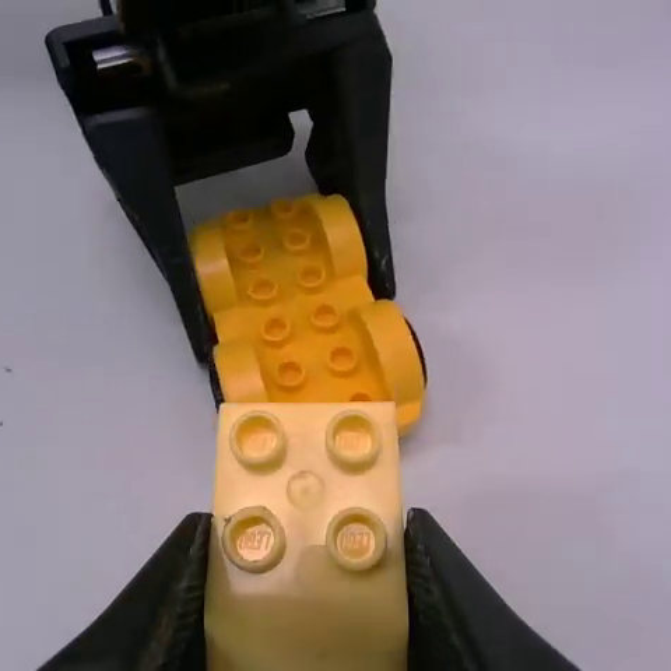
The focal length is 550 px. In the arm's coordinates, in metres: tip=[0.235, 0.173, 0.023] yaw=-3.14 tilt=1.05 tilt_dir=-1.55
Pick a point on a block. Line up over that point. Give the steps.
Block: at (306, 593)
Spot straight below the gripper: (310, 542)
Gap right in the image ~ 0.000 m
Gap up in the image ~ -0.010 m
Image right, in the arm's axes = (cos(yaw), sin(yaw)) = (cos(-3.14), sin(-3.14)) = (-1.000, -0.002)
Image up, in the arm's axes = (-sin(yaw), cos(yaw)) = (0.002, -1.000)
Move = gap right * image right + gap up * image up = 0.000 * (-1.000, -0.002) + (-0.010) * (0.002, -1.000) = (0.000, 0.010) m
New position = tip + move = (0.235, 0.173) + (0.000, 0.010) = (0.235, 0.183) m
Distance to move = sqrt(0.000**2 + 0.010**2) = 0.010 m
Lined up to begin with (within 0.02 m)? 0.010 < 0.02, so yes
